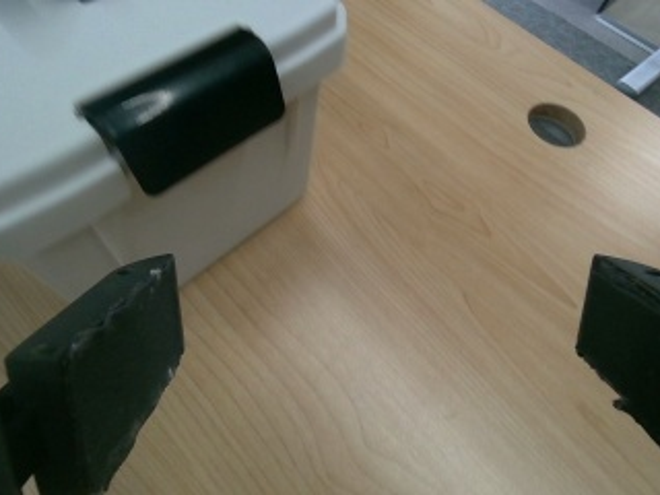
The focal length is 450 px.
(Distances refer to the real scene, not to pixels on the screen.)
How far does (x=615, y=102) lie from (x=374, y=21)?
22.5 cm

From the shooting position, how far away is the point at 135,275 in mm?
81

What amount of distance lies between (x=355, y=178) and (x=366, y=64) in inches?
4.76

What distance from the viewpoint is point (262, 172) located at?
0.24 m

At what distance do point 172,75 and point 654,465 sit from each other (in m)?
0.31

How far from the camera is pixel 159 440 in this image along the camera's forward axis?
23.4cm

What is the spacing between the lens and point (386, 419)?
0.808 feet

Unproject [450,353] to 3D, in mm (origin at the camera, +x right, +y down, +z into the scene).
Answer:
(72, 63, 266)

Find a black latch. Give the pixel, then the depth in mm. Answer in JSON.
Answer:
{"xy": [182, 110], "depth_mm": 159}

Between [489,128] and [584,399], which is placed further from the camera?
[489,128]

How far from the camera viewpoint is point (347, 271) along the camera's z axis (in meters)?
0.29

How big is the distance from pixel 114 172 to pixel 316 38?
103mm

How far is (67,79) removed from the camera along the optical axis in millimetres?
161

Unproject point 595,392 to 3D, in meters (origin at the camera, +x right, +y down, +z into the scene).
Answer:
(0.157, 0.086, 0.261)

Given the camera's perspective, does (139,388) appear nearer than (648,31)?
Yes

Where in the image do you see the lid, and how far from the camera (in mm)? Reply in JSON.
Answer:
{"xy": [27, 133], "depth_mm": 147}

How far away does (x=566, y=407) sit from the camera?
0.26 metres

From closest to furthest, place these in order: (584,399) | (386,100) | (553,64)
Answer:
(584,399), (386,100), (553,64)

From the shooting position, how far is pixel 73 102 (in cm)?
15.5
